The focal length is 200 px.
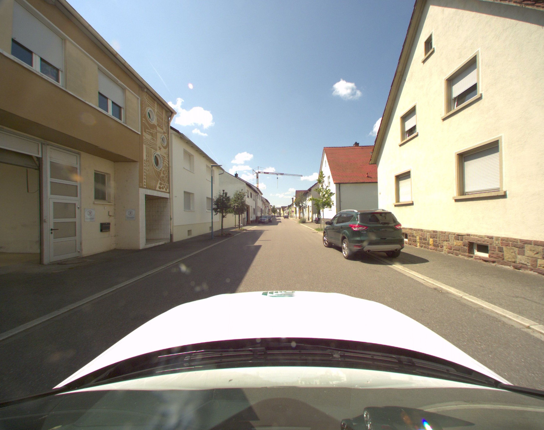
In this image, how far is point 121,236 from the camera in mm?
9182

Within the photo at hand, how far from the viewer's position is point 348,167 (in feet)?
75.4

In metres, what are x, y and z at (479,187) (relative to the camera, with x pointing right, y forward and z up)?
(6.03, 6.02, 0.76)

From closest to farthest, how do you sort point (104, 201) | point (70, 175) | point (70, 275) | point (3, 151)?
point (70, 275)
point (3, 151)
point (70, 175)
point (104, 201)

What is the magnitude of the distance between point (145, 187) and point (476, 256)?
12.9m

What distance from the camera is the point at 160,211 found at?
11680mm

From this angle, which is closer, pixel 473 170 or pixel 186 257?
pixel 473 170

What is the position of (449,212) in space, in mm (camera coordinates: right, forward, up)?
(5936, 6949, 32)

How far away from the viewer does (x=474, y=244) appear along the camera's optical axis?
6.22m

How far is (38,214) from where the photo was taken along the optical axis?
7843 millimetres

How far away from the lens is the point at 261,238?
14023 mm

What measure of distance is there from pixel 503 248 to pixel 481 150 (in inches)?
110

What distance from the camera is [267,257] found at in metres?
7.59

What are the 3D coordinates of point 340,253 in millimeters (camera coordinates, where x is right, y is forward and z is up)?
(2557, 8013, -1525)

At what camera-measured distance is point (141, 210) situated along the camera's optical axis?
938cm

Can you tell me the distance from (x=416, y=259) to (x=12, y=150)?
1243 cm

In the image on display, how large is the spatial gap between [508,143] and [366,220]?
3.77 m

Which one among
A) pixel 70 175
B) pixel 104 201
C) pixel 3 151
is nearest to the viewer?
pixel 3 151

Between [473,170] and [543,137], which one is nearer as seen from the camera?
[543,137]

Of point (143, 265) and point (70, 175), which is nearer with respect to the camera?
point (143, 265)

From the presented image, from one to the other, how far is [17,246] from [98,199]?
3125mm

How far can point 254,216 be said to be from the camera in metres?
41.2

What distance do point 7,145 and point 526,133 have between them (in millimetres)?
13206
